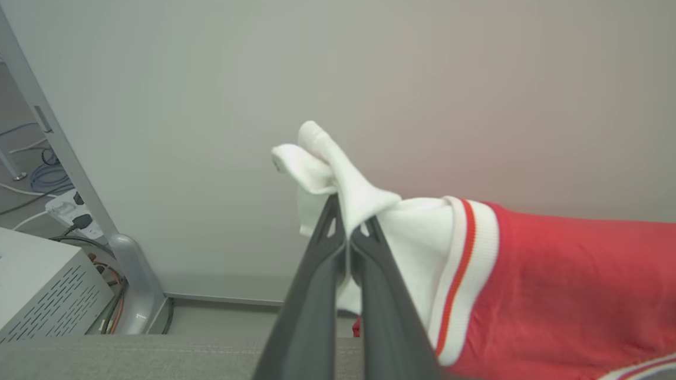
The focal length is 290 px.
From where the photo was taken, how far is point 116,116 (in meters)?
0.303

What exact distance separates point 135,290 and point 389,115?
0.522 meters

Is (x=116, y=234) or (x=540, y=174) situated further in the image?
(x=116, y=234)

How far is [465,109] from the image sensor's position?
281mm

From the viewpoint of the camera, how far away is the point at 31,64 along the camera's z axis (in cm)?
26.9

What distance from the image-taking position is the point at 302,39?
0.246 metres

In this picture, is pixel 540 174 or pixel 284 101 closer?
pixel 284 101

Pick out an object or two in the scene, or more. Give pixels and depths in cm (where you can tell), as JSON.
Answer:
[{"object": "plain wall", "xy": [372, 68], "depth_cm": 26.0}, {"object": "garment", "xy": [579, 297]}]

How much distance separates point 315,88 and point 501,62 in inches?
6.72

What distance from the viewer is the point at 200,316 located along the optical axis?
1.716ft

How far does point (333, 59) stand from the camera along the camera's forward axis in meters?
0.256

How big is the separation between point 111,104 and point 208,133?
10.4 cm

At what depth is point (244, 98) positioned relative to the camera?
28.2 cm

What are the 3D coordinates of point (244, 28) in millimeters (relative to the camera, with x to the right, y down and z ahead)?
(-81, -140, 242)

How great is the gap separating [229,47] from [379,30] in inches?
5.25

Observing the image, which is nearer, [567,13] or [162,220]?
[567,13]

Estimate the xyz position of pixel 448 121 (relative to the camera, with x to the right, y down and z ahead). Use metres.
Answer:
(0.113, -0.070, 0.291)

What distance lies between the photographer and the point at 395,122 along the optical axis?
0.292 m
